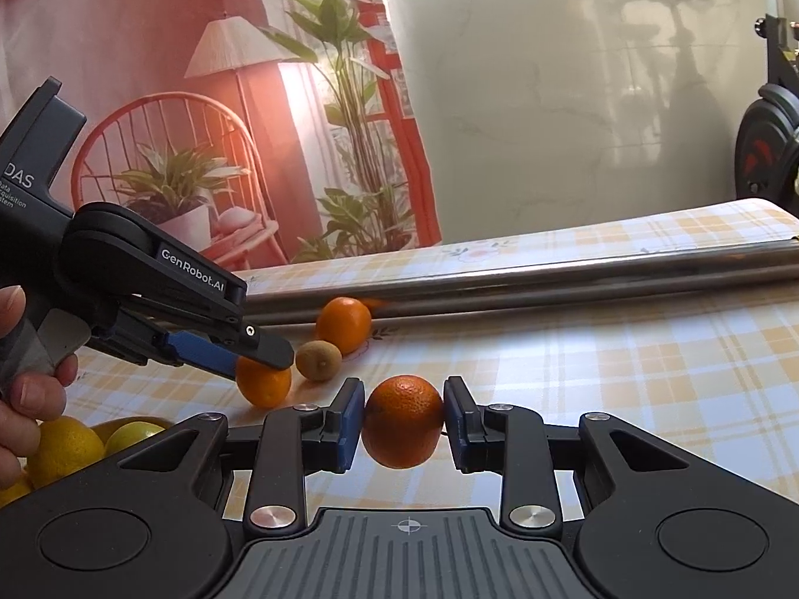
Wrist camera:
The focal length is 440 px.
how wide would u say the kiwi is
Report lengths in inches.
Around 1.1 inches, I'd say.
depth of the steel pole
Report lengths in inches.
It's about 10.7 inches away.
